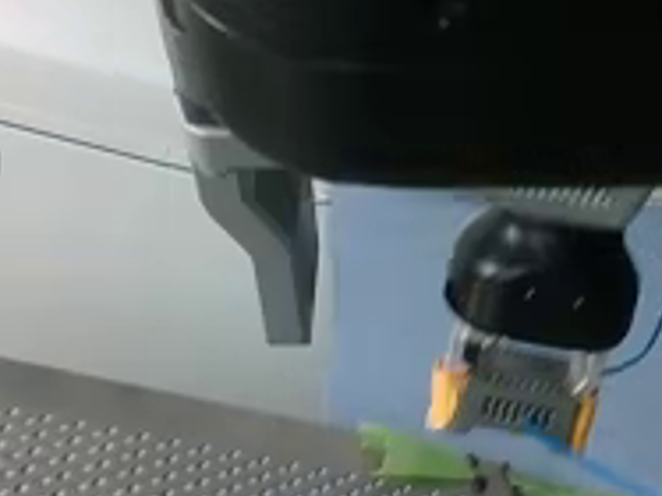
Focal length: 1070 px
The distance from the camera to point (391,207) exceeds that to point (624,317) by 78 cm.
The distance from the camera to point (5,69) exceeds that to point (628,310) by 88 cm.
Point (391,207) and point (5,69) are 48 cm apart.
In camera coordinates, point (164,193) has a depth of 119 cm.
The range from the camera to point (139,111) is 127 cm.
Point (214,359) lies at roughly 128 cm from the camera.
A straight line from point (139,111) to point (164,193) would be 13 cm long.
